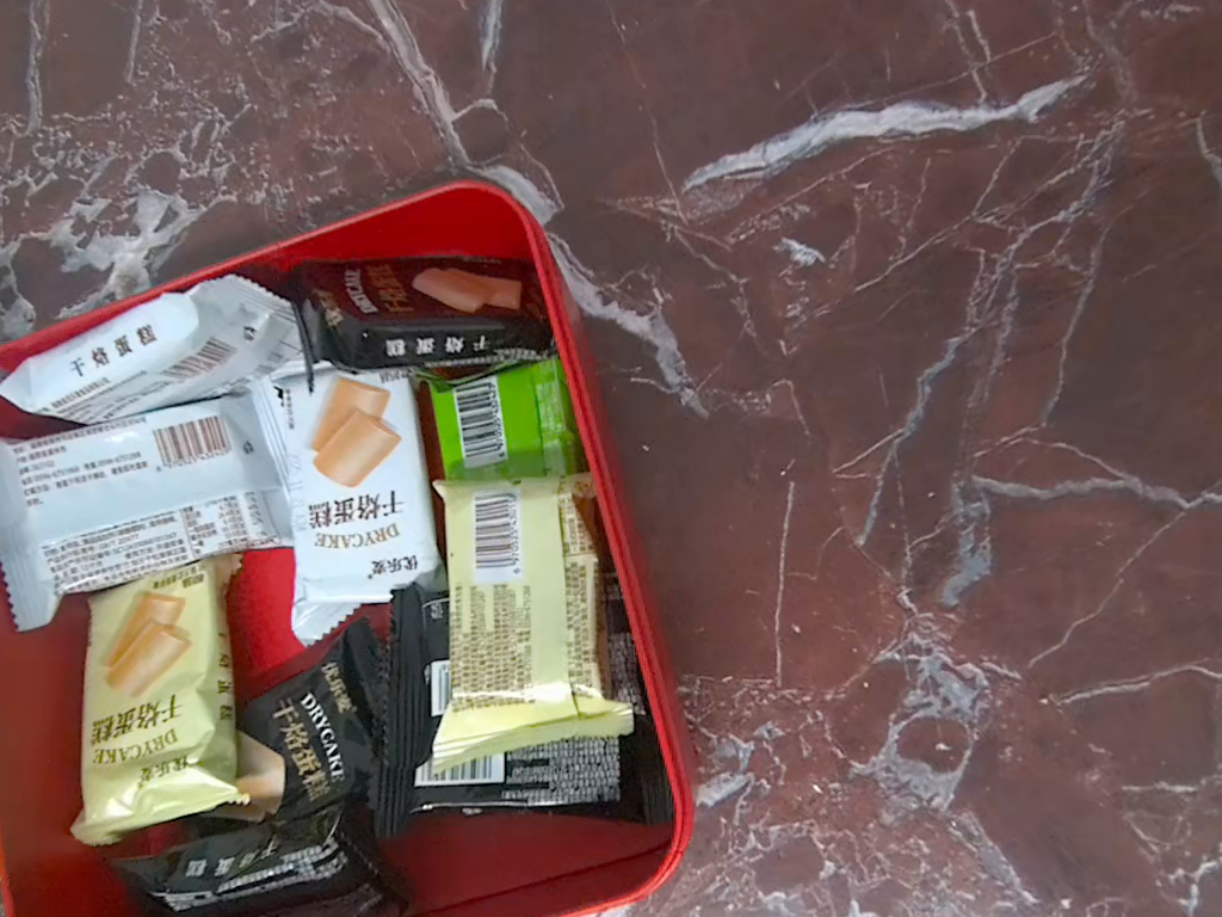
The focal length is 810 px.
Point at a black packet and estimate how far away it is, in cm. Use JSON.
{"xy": [245, 888], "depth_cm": 22.7}
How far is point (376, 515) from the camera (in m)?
0.256
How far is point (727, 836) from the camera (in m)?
0.253
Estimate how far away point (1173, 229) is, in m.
0.253
